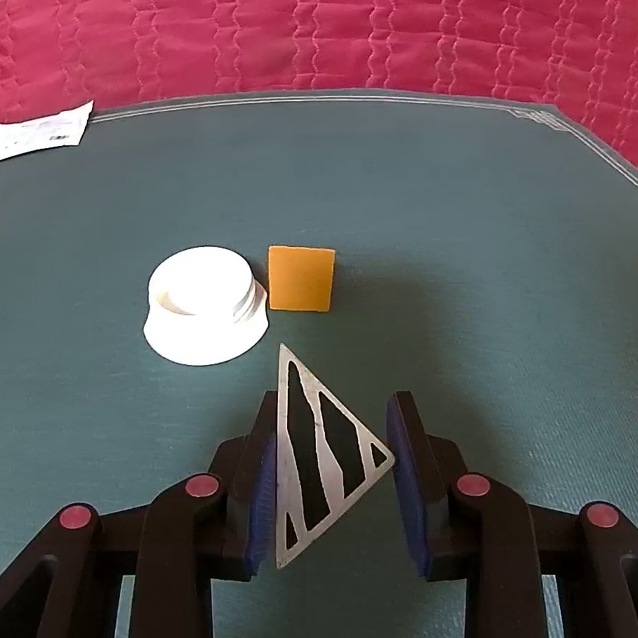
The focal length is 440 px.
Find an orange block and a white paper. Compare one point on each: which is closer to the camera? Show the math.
Orange block: pixel (301, 278), depth ≈ 20.3 cm
White paper: pixel (34, 142), depth ≈ 35.9 cm
Compare the depths: 20.3 < 35.9
Closer to the camera: orange block
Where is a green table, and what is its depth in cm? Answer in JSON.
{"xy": [480, 233], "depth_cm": 28.5}
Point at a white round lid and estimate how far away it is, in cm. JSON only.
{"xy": [203, 307], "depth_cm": 18.4}
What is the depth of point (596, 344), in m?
0.21
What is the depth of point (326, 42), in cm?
48.3
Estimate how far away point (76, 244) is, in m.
0.25
